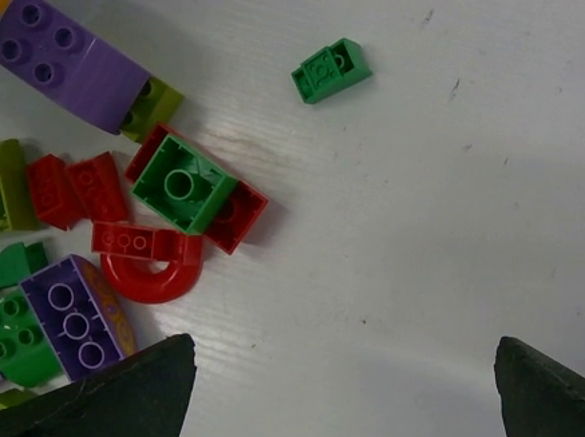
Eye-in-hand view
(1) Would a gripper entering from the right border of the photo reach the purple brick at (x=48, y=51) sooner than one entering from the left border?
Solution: no
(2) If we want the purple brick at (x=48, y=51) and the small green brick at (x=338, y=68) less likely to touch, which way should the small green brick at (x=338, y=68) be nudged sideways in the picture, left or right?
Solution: right
